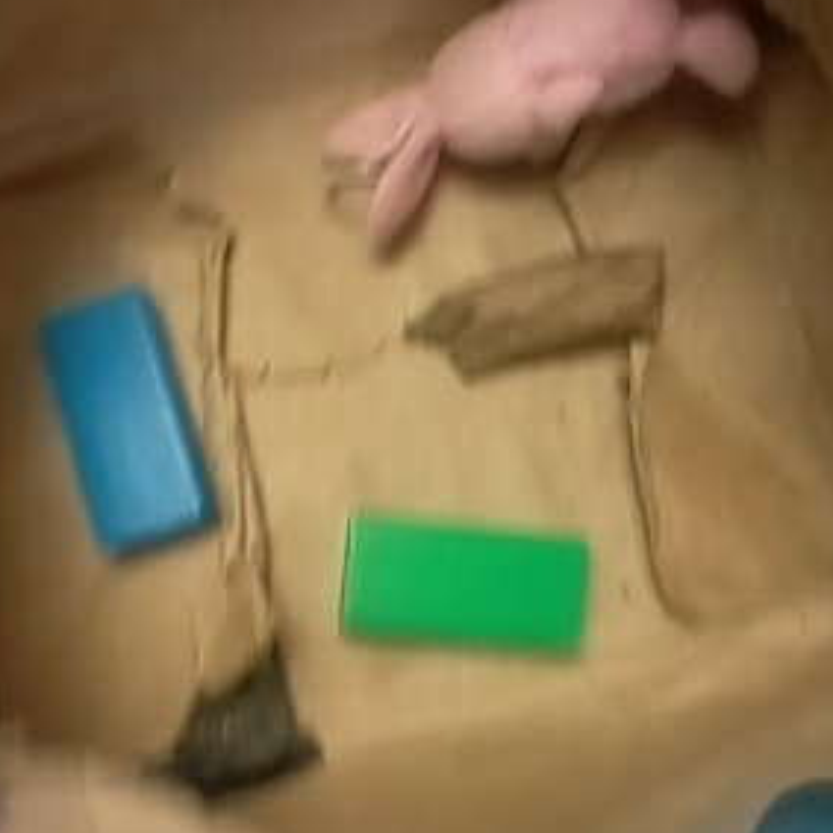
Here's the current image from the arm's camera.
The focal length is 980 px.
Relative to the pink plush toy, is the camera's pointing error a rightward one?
No.
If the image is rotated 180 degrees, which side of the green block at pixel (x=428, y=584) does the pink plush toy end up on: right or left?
Left.
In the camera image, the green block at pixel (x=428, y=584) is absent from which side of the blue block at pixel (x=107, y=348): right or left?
Left.
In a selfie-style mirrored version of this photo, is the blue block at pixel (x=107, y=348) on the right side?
Yes.
